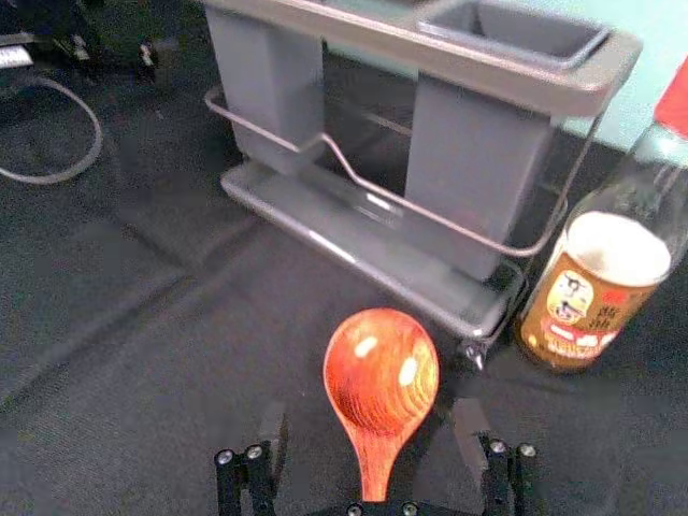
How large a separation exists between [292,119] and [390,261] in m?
0.12

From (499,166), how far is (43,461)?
10.59 inches

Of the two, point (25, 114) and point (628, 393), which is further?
point (25, 114)

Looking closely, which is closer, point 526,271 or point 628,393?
point 628,393

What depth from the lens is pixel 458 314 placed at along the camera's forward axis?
10.49 inches

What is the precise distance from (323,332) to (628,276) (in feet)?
0.54

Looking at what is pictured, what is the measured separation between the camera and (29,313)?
0.28 metres

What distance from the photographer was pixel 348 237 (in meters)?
0.32

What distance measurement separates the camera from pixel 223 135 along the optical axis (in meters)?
0.41

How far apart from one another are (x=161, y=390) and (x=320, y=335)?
0.319 ft

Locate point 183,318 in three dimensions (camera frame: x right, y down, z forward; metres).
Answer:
(-0.103, 0.039, 0.272)

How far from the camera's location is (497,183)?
19.1 cm

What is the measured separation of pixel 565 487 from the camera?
0.691ft

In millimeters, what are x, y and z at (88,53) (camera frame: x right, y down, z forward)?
(-179, -145, 294)

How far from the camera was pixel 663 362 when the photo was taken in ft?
0.83

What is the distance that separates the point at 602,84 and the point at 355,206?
0.21 m

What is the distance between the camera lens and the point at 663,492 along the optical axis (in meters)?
0.21

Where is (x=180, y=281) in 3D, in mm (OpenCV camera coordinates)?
(-113, 15, 293)

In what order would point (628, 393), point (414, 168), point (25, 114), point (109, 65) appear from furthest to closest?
point (25, 114), point (109, 65), point (628, 393), point (414, 168)

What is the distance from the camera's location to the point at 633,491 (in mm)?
209

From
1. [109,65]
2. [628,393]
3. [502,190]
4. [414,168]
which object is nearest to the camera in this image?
[502,190]

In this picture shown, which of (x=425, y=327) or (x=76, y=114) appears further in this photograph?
(x=76, y=114)

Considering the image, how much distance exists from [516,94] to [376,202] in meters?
0.18
